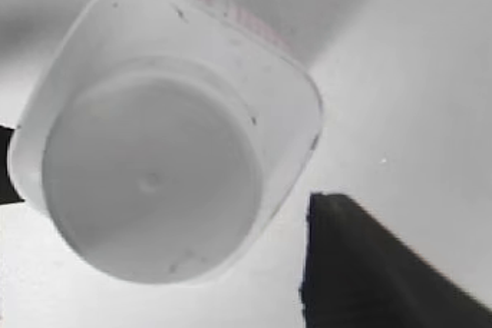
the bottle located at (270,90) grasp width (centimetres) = 6
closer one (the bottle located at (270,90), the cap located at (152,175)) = cap
